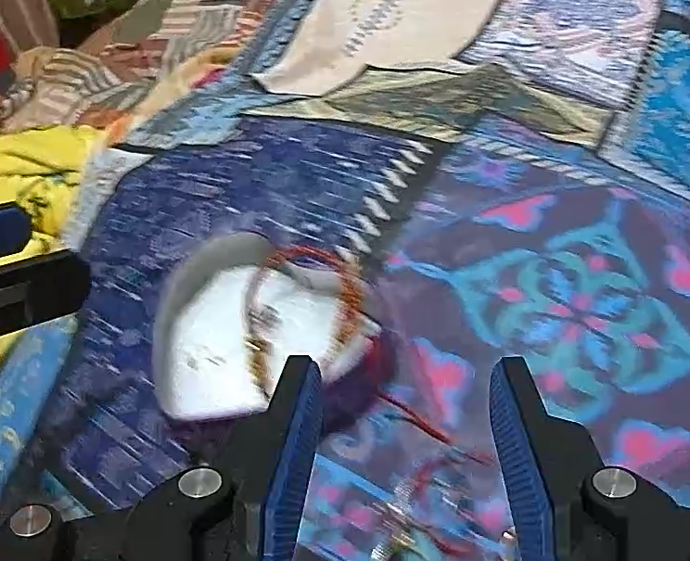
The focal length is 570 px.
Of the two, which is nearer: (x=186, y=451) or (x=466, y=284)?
(x=186, y=451)

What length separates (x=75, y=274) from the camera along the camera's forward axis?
0.154 meters

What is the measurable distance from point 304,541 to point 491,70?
0.381 meters

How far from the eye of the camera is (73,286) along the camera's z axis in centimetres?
15.4

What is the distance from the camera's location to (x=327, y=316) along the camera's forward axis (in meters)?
0.244

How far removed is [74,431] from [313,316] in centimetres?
12.8

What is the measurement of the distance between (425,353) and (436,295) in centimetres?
2.8

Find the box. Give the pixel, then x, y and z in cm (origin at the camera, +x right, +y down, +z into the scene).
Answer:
(230, 345), at (-4.9, 2.8, 24.1)

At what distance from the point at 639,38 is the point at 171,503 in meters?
0.582

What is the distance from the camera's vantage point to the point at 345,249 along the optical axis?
28.3 cm

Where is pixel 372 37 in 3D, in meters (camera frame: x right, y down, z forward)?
(0.025, -0.243, 0.538)

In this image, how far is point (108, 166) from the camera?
411mm

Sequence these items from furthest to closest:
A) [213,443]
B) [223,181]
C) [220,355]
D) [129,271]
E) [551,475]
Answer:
[223,181] > [129,271] > [220,355] > [213,443] > [551,475]

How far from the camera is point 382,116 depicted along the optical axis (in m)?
0.343

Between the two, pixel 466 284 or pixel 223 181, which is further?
pixel 223 181

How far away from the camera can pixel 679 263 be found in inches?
9.50

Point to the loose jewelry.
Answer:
(397, 519)

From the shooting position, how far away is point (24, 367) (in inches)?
11.85

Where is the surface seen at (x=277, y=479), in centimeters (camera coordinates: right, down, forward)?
(-1.1, 3.1, 8.4)
